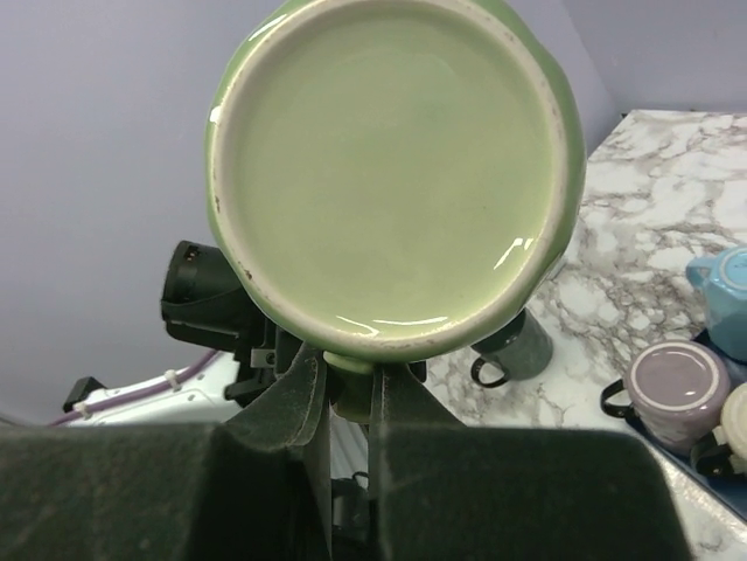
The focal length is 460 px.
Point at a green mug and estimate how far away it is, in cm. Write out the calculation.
Location: (395, 152)
Opposite edges: (208, 186), (581, 186)
Size in the image = 581 - 208 = 373 px
Real size ~ 7.4 cm
Distance = focal length * real size / size in the image = 460 * 7.4 / 373 = 9.1 cm
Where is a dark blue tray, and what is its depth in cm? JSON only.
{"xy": [730, 491], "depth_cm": 3.1}
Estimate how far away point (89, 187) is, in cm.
60.3
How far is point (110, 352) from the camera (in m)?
0.686
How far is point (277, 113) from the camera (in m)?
0.090
